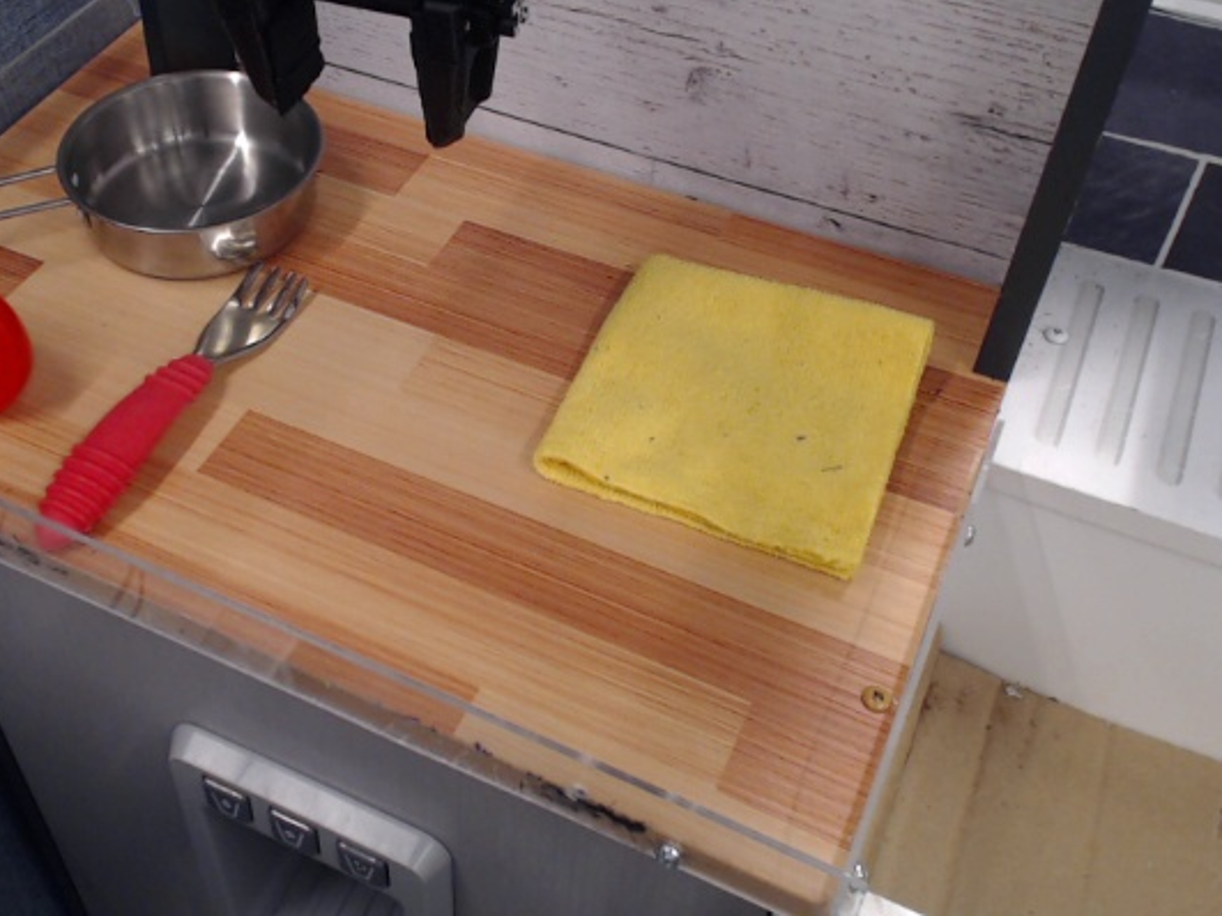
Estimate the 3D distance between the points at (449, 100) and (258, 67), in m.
0.063
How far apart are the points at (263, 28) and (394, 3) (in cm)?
4.3
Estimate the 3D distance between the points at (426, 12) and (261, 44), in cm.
6.1
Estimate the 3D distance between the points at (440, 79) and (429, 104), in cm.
1.2
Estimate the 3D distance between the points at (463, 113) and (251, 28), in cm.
6.6
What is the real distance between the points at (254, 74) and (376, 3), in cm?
5.0
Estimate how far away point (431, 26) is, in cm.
36.7
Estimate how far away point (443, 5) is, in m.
0.362
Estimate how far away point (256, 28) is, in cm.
39.6
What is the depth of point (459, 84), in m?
0.379
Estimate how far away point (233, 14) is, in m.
0.396
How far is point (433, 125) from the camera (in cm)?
39.6
